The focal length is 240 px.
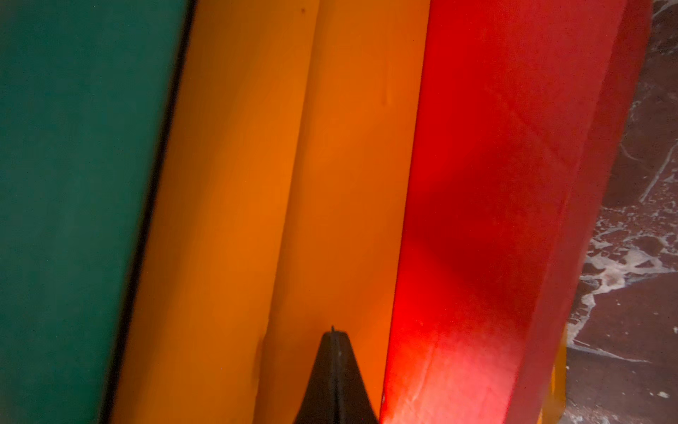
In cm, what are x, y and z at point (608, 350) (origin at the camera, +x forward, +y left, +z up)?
(22.4, -25.9, -12.5)

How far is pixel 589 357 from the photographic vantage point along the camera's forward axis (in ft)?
0.76

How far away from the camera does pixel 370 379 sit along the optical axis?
0.13m

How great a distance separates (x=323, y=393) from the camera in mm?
65

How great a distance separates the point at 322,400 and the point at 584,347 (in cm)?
31.6

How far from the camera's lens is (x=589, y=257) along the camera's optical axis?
0.796 ft

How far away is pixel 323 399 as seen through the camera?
63 mm

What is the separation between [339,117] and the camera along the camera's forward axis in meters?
0.10

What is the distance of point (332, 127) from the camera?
10.0 cm

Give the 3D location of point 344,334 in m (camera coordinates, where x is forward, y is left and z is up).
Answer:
(0.090, -0.004, -0.044)

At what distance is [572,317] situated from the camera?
245 millimetres

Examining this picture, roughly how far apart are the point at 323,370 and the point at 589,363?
12.27 inches

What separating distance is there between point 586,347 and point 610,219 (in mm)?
121

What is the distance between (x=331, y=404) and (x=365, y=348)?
7.1 cm

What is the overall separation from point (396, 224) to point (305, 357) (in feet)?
0.26

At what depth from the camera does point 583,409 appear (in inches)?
9.00

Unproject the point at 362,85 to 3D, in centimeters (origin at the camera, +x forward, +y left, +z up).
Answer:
(10.7, -1.3, 5.2)
